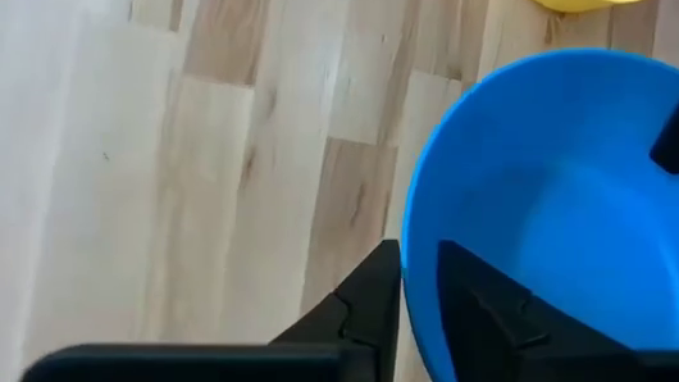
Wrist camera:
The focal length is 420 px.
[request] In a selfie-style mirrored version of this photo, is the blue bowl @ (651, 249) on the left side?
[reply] Yes.
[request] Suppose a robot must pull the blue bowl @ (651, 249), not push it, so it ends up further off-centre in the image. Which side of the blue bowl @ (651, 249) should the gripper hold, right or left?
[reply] Right.
